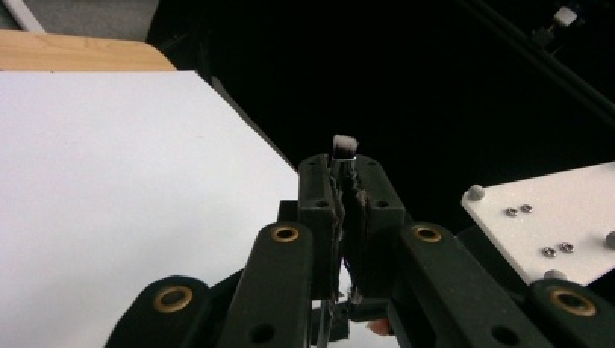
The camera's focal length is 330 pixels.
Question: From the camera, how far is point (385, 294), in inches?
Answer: 3.4 inches

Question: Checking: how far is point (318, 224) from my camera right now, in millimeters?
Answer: 81 millimeters

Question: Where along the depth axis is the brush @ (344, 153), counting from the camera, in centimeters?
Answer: 10.7 centimeters

